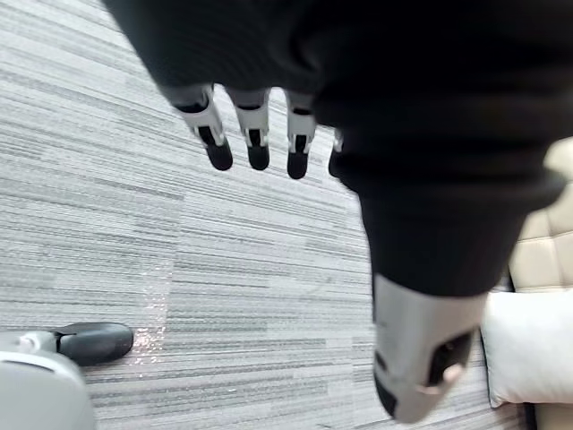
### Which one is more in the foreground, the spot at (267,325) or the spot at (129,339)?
the spot at (129,339)

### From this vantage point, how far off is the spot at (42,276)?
around 457 millimeters

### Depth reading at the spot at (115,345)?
around 475 millimeters

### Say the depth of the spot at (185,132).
around 621 millimeters

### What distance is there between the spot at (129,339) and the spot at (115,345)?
around 21 millimeters

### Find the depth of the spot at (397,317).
around 55 millimeters

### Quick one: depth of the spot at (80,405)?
around 218 millimeters

